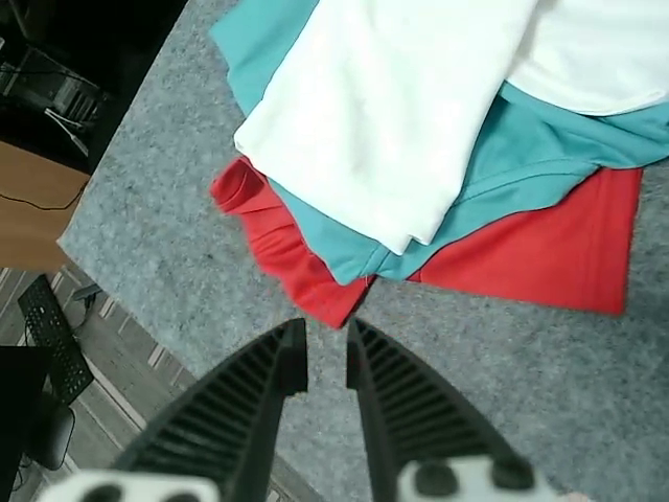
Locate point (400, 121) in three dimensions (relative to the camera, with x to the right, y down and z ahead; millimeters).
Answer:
(39, -75, 270)

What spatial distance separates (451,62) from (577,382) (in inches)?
7.18

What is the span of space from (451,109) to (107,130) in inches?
49.59

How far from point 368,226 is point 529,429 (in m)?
0.137

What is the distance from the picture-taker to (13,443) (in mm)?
1079

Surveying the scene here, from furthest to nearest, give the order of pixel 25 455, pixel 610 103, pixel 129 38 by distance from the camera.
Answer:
pixel 129 38 > pixel 25 455 > pixel 610 103

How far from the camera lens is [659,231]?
0.792 ft

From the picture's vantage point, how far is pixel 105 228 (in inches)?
16.00

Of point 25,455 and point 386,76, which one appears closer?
point 386,76

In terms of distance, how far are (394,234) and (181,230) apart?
0.621ft

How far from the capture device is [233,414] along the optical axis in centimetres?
9.3

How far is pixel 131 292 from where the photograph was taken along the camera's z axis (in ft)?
1.253

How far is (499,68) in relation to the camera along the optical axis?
0.817ft

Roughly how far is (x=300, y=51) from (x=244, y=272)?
0.503 feet

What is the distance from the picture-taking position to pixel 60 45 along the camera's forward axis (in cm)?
143.3

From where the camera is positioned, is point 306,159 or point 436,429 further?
point 306,159

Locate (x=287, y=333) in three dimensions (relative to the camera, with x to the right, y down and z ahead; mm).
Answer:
(-12, 21, 125)

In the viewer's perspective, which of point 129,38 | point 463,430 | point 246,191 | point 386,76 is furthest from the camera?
point 129,38

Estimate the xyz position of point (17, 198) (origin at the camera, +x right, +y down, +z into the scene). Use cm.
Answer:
(-79.1, -13.5, 118.5)

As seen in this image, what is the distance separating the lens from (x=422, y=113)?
0.876 feet

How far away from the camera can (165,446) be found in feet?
0.278

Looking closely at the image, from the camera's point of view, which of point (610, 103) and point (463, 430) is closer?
point (463, 430)

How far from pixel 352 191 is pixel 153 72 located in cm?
25.6
